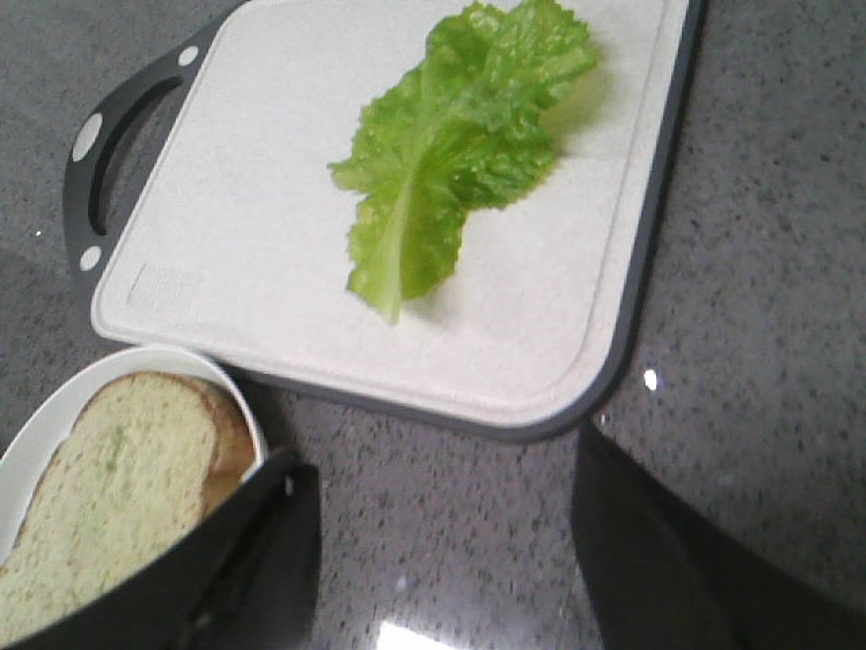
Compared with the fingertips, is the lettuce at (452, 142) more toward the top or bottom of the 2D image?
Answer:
Top
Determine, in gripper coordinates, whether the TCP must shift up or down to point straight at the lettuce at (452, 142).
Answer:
Up
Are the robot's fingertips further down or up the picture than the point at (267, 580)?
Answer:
Up
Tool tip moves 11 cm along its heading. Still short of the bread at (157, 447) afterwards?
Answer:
Yes
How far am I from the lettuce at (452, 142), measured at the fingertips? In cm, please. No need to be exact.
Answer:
21 cm
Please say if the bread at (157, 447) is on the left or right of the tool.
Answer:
Left
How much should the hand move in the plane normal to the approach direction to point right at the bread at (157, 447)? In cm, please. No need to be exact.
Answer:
12 cm to the left / 9 cm down
